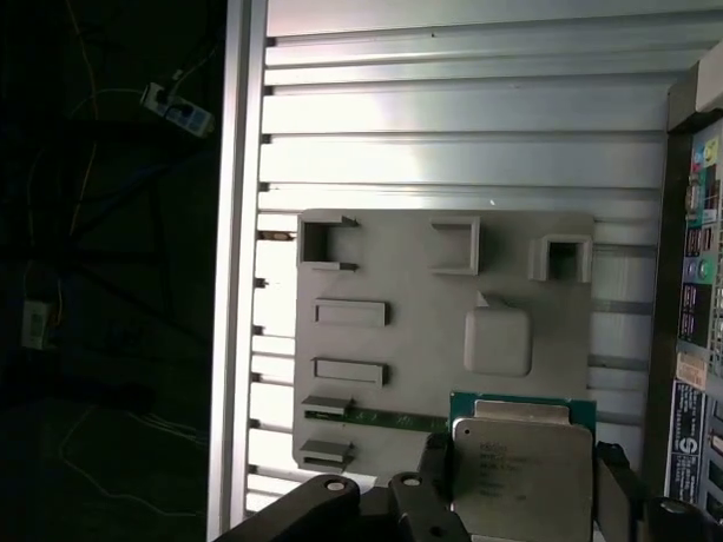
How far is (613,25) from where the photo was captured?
12.59 inches

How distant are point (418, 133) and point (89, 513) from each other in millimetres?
1574

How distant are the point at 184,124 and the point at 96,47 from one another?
37.1cm

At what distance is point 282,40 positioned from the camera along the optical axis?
1.248 feet

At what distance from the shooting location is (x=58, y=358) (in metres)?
1.39

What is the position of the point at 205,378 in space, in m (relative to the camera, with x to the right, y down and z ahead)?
(-0.427, 0.296, 1.276)

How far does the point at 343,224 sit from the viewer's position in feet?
1.12

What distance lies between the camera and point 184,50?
1.27 meters

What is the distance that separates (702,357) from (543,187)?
0.14 meters

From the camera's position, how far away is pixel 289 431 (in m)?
0.38

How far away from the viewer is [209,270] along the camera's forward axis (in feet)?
4.16

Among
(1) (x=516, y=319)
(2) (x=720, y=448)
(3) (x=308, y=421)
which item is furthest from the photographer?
(3) (x=308, y=421)

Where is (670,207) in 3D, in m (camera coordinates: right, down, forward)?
(0.198, -0.040, 0.296)

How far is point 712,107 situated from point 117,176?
1.41 m

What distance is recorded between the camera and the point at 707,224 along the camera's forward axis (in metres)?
0.27

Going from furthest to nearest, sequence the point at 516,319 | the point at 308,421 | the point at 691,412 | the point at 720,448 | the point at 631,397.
1. the point at 308,421
2. the point at 631,397
3. the point at 691,412
4. the point at 720,448
5. the point at 516,319

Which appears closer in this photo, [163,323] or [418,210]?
[418,210]

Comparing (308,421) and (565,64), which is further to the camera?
(308,421)

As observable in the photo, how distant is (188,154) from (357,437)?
1.12m

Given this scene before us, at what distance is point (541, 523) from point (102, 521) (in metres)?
1.62

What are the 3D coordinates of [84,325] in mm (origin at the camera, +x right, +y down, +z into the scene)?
(-816, 162, 1365)

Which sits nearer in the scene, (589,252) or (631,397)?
(589,252)

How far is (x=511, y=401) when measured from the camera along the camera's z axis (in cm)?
16.7
